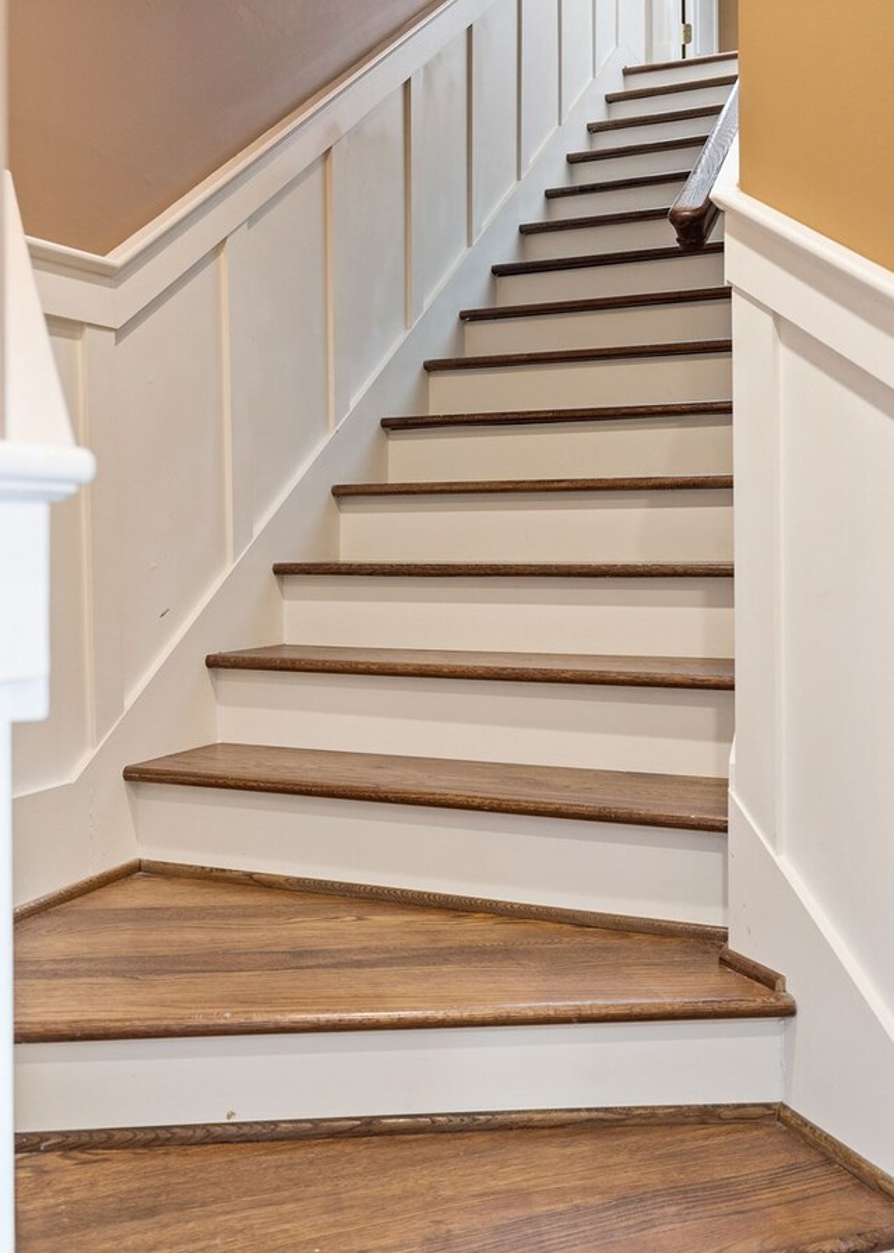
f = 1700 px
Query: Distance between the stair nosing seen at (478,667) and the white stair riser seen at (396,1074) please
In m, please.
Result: 0.86m
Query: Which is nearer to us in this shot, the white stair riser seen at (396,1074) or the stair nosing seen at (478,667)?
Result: The white stair riser
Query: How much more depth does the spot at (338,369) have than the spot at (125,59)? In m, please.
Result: 0.81m
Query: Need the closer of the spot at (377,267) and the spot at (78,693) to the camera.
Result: The spot at (78,693)
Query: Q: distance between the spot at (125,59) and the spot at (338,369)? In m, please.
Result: 1.00m
